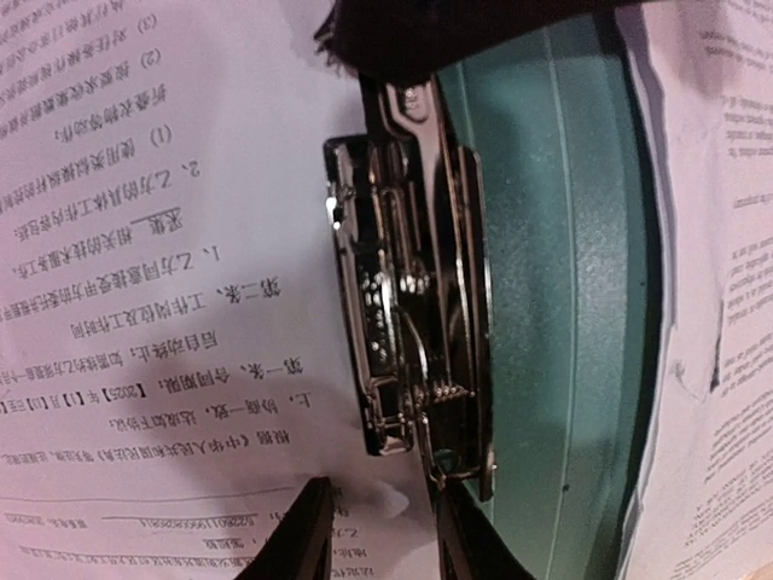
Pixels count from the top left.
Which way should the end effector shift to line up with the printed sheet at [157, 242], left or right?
left
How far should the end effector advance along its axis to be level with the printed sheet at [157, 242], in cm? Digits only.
1.6
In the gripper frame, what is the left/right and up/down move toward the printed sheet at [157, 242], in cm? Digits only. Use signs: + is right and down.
(-5.1, -6.1)
